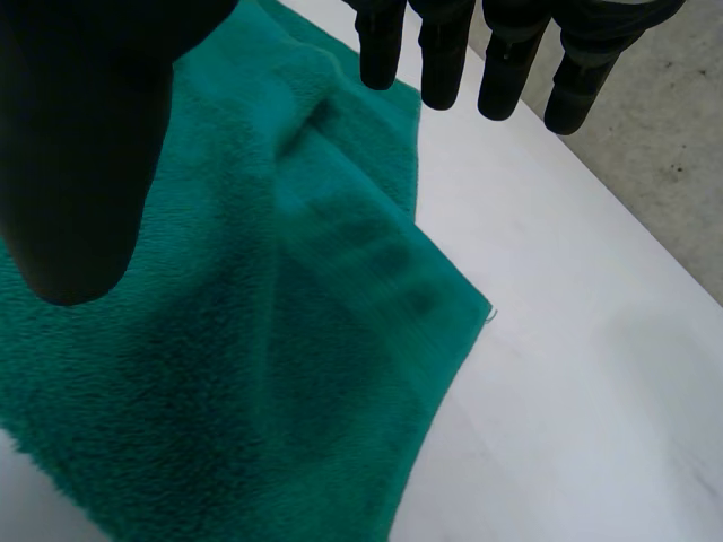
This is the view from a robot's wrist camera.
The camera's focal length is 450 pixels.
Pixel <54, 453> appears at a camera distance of 12.5cm.
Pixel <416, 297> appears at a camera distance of 24.8cm.
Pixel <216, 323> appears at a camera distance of 17.2cm.
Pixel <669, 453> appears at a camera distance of 28.8cm.
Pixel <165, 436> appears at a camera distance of 14.1cm.
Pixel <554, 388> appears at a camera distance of 26.6cm.
